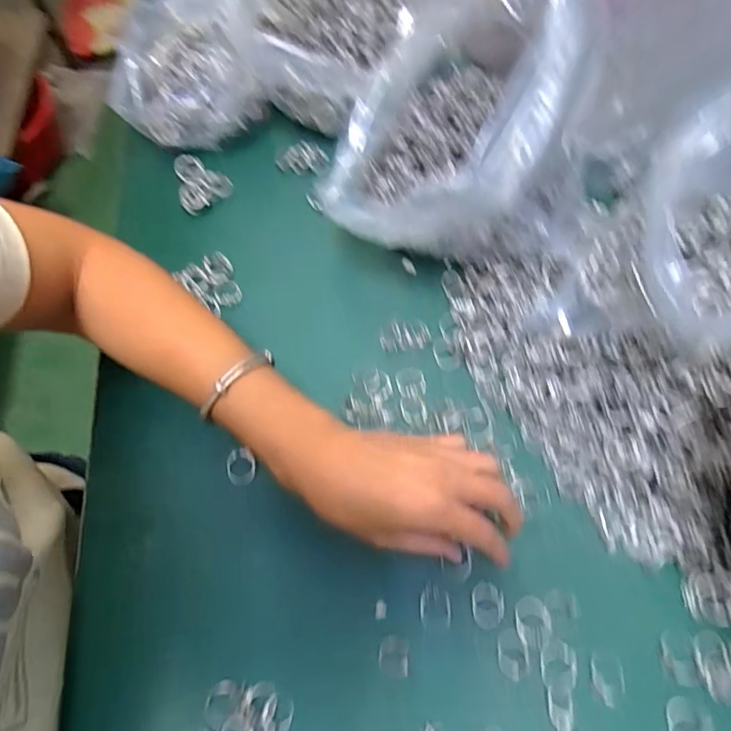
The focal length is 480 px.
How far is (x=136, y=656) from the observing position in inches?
12.65

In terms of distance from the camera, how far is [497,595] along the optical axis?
32.1cm

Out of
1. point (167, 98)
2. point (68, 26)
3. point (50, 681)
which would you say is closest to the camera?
point (50, 681)

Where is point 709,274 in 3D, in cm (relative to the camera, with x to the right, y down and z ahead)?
(21.9, -5.8, 30.9)

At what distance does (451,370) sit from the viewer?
1.296ft

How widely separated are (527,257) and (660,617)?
27.6 centimetres

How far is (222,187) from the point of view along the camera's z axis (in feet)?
1.469

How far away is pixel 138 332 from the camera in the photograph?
0.986ft

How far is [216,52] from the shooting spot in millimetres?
449

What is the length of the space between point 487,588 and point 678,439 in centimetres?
15.7

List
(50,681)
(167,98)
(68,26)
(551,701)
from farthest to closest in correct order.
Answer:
(68,26) → (167,98) → (551,701) → (50,681)

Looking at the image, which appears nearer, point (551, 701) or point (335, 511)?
point (335, 511)

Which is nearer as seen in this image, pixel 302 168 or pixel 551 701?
pixel 551 701

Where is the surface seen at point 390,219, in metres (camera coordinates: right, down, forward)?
(0.018, -0.110, 0.363)

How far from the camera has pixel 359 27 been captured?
0.449 metres

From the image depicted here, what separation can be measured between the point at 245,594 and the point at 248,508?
0.188 feet

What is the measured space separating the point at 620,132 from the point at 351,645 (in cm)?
49.7

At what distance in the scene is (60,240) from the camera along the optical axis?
28.1 cm

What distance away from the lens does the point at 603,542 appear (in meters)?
0.337

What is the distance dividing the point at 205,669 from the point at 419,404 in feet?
0.772

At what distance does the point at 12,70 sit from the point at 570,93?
152.1 centimetres

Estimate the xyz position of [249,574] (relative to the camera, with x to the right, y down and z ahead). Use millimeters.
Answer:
(-82, 147, 337)

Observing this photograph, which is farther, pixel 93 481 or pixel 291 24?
pixel 291 24
